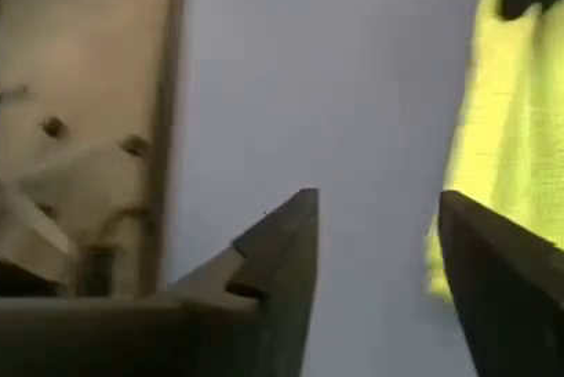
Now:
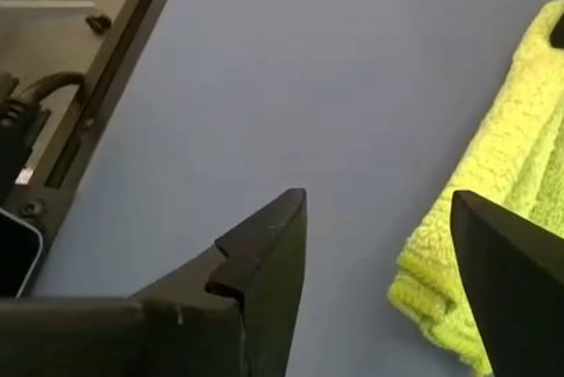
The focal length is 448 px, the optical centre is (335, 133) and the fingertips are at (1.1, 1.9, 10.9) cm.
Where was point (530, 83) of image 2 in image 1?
[489, 64]
